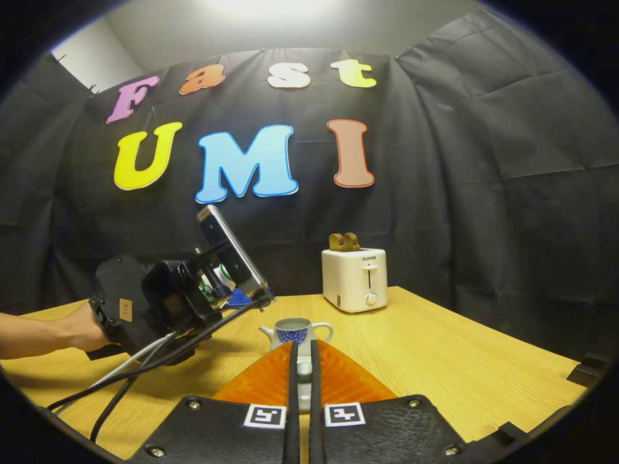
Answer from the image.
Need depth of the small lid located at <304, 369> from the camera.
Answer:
Maybe 9.7 cm.
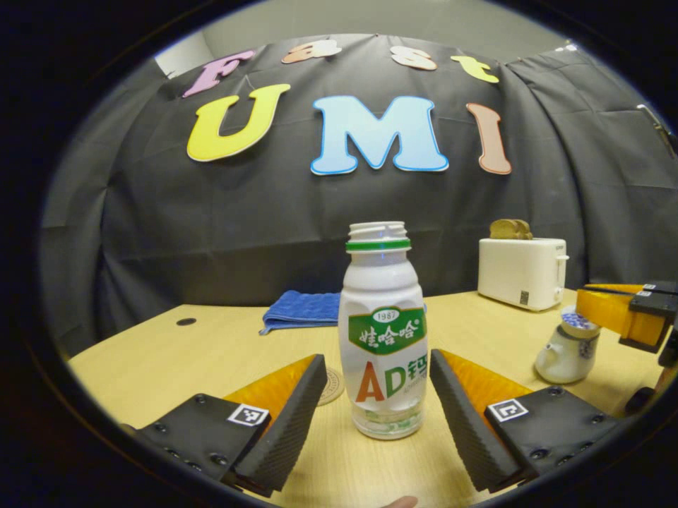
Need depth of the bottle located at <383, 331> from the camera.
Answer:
Maybe 11.1 cm.
